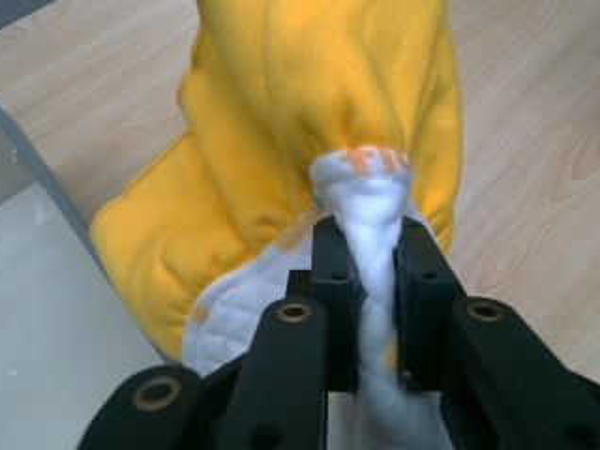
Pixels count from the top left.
Comparing the point at 282,214 with the point at 565,233, the nearer to the camera is the point at 282,214.
The point at 40,302 has a depth from the camera of 28.5 cm.
The distance from the camera to the point at 578,77 is 34.5 cm.
As for the point at 488,51 and the point at 79,409, the farther away is the point at 488,51.
